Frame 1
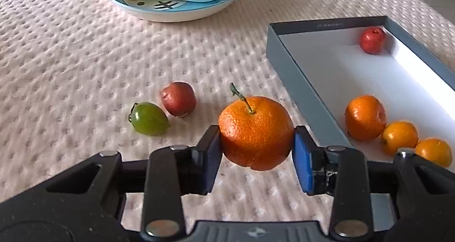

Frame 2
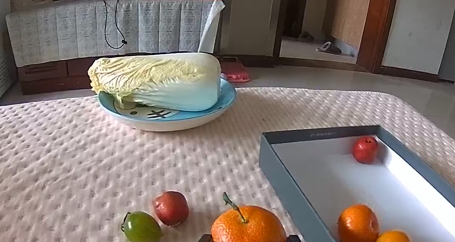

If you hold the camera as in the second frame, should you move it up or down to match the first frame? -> Down
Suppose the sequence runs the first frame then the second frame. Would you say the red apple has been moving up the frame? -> No
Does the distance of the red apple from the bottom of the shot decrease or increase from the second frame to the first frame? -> Increase
